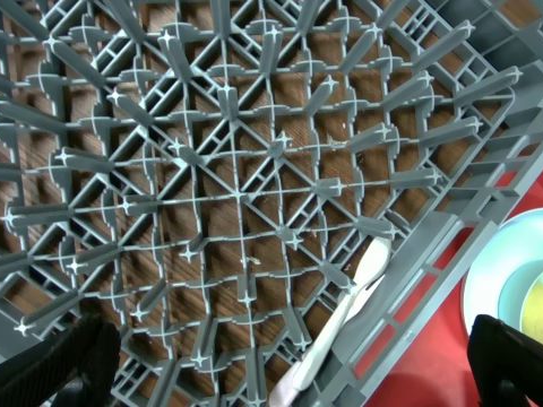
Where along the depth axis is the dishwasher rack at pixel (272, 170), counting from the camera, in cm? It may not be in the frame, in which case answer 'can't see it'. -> about 34.4 cm
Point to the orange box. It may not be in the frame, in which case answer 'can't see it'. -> can't see it
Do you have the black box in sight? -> no
